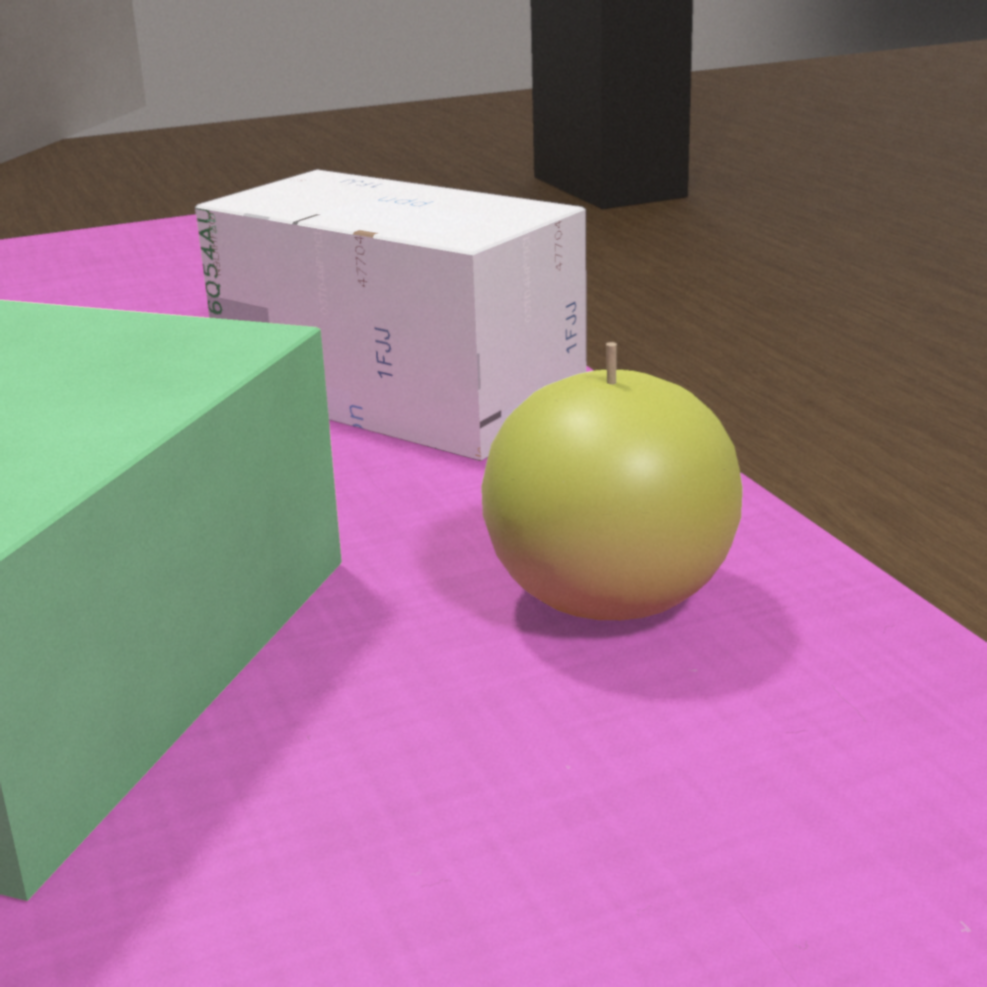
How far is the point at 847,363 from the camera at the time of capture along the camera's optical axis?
2.481 metres

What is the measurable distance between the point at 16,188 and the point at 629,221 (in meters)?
1.791

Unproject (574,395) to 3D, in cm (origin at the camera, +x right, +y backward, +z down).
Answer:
(2.0, -34.7, -2.4)

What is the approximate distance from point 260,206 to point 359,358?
6.8 cm

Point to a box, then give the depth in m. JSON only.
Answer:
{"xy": [408, 296], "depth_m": 0.453}

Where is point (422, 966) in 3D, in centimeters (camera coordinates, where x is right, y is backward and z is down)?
(-1.3, -25.7, 8.7)

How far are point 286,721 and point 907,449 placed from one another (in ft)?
6.353

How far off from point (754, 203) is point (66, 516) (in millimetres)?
3419

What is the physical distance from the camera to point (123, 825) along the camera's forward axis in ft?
0.975

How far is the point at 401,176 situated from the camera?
12.941 feet

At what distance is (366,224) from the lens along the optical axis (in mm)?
465

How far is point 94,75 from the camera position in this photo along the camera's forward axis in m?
4.763

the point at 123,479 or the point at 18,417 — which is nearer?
the point at 123,479

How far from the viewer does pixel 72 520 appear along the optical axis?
0.903 ft

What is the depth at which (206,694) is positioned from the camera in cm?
33.4

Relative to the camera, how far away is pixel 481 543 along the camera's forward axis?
409 millimetres

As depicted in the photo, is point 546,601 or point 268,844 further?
point 546,601

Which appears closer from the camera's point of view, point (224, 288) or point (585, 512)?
point (585, 512)
